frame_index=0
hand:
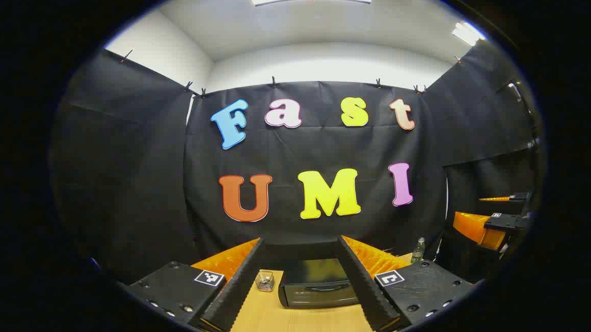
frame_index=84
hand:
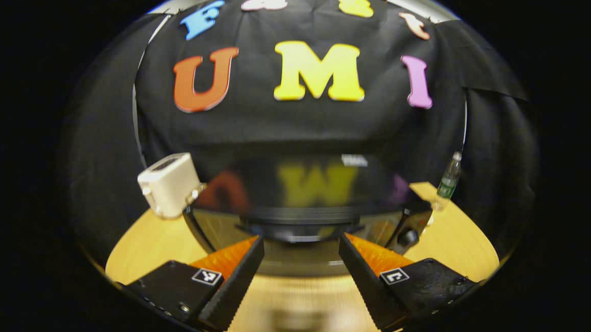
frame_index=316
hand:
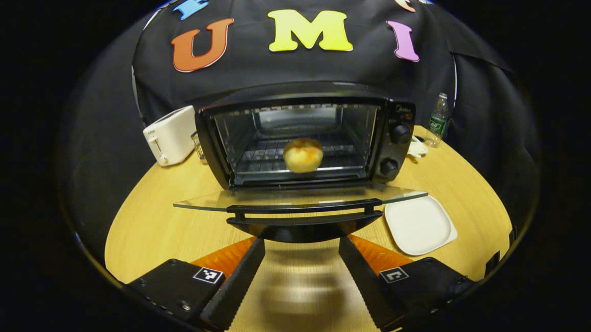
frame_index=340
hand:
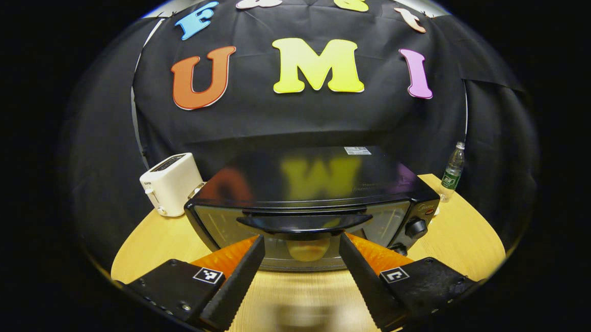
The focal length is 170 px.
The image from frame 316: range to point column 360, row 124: 26 centimeters.
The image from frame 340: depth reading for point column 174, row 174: 36 centimeters.
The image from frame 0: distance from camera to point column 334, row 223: 77 centimeters.
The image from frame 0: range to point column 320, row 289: 33 centimeters.
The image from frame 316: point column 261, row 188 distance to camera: 27 centimeters.
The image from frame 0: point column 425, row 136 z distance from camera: 78 centimeters.
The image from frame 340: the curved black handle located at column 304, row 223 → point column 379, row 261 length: 8 centimeters.
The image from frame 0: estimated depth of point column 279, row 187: 82 centimeters.
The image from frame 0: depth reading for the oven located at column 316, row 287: 34 centimeters.
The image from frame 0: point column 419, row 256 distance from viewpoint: 44 centimeters.
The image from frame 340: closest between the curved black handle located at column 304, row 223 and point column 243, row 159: The curved black handle located at column 304, row 223.
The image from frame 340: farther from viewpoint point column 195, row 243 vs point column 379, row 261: Point column 195, row 243.
